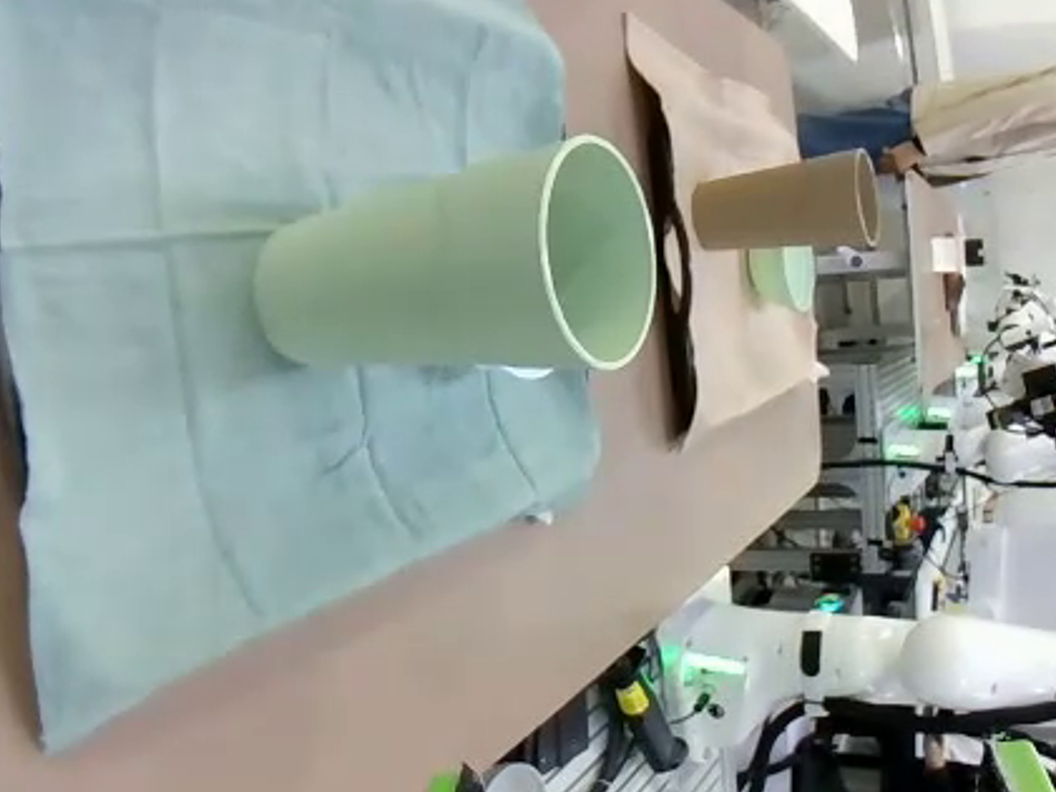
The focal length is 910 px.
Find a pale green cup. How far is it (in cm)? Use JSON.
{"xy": [514, 260], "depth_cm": 29.5}
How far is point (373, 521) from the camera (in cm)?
42.2
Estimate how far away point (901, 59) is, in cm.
370.8
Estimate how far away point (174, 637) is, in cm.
31.1
